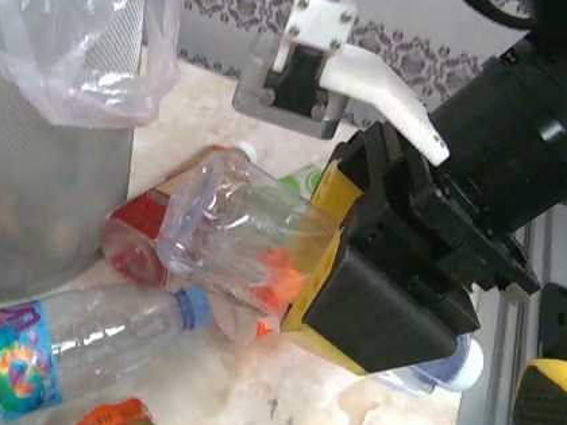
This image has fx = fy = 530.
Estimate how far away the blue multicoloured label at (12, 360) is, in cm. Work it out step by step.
True size: about 6.5 cm
Edges: (0, 310), (26, 414)
Apparent size = sqrt((26 - 0)^2 + (414 - 310)^2) = 107 px
Distance from the camera = focal length * true size / apparent size = 530 * 6.5 / 107 = 32.2 cm
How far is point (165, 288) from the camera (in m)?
0.434
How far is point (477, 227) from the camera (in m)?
0.174
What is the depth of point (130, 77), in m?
0.318
